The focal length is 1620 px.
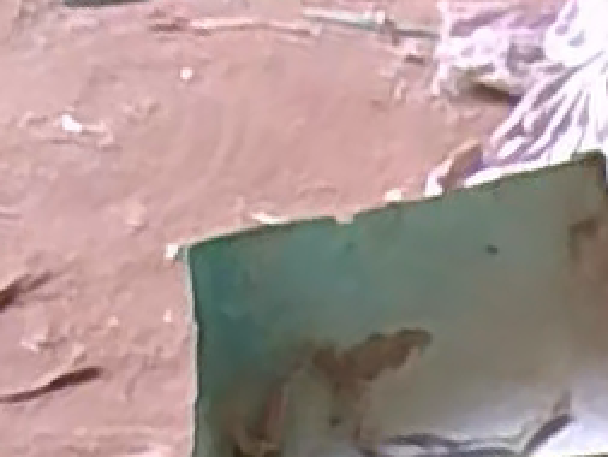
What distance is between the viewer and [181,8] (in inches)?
77.65

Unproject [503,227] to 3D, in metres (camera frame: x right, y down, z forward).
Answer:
(0.156, -0.001, 1.285)

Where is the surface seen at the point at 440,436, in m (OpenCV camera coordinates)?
(0.102, 0.155, 1.206)

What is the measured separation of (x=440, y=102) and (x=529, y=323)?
491 mm

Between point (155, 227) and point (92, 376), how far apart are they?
0.246m

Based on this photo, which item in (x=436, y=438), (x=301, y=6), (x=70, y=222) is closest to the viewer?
(x=436, y=438)

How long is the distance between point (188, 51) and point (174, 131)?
0.181 metres

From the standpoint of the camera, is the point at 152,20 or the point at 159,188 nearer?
the point at 159,188

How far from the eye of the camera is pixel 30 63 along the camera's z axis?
6.139ft

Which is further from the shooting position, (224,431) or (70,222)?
(70,222)

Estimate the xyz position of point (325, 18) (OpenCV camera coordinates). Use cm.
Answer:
(2.5, -24.4, 190.9)

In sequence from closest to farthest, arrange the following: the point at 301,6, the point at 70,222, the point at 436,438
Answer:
1. the point at 436,438
2. the point at 70,222
3. the point at 301,6

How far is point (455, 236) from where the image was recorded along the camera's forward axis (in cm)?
128.3

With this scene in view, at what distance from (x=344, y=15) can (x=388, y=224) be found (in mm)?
674

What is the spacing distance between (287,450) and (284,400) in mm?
41

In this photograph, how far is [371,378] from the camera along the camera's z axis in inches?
49.87

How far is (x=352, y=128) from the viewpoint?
5.588 feet

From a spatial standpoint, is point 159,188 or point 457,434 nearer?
point 457,434

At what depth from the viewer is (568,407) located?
1.231 meters

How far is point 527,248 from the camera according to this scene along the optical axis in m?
1.282

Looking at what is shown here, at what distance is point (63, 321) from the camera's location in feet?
4.659

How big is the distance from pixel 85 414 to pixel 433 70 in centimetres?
64.7

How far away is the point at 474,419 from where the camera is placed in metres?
1.232
